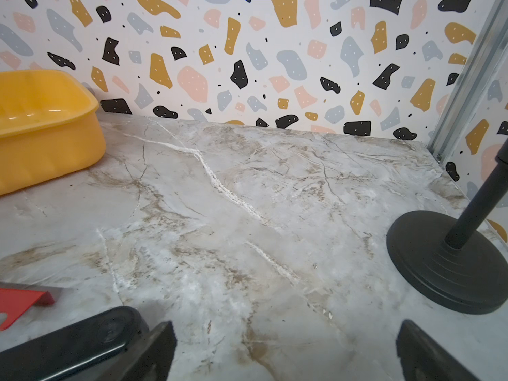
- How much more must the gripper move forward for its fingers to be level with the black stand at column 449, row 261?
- Close to 113 millimetres.
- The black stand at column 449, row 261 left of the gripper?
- no
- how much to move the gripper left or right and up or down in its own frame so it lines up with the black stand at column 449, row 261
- Go 155 millimetres right and 58 millimetres down.
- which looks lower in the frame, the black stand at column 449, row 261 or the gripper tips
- The gripper tips are lower in the frame.
